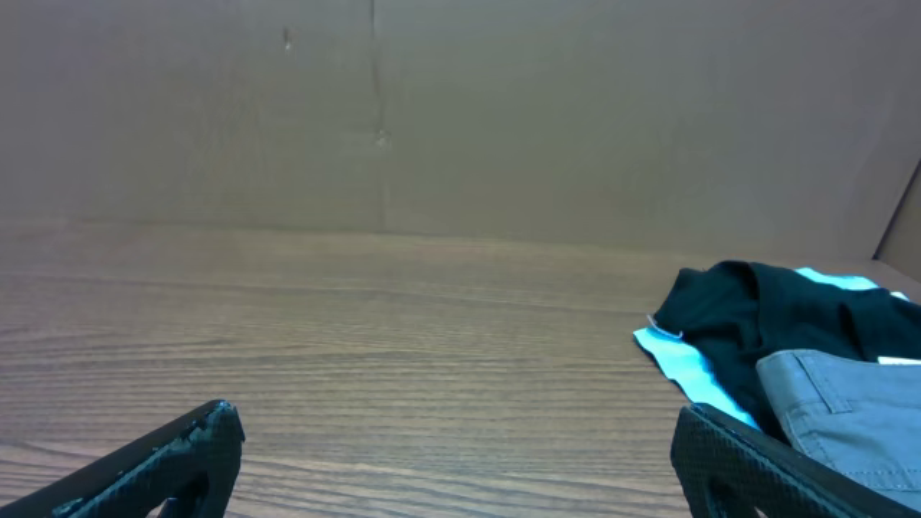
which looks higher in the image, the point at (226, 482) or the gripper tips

the gripper tips

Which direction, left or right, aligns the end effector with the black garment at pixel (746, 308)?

right

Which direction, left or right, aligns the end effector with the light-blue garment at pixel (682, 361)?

right

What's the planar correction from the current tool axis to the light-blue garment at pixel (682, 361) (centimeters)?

right: 19.4 centimeters, down: 17.8 centimeters

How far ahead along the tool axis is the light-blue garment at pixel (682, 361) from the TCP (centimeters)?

roughly 25.7 centimeters

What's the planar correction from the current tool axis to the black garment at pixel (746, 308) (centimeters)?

right: 24.8 centimeters, down: 13.5 centimeters

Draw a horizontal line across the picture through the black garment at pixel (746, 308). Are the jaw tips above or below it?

below

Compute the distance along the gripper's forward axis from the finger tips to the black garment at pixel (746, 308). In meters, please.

roughly 0.275 meters

